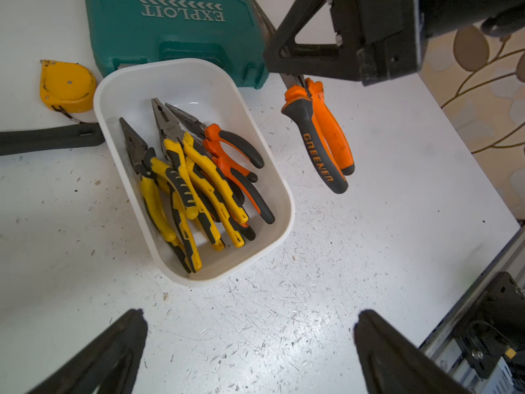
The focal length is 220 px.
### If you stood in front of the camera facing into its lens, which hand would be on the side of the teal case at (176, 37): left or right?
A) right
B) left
A)

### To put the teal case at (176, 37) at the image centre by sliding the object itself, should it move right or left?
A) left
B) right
B)

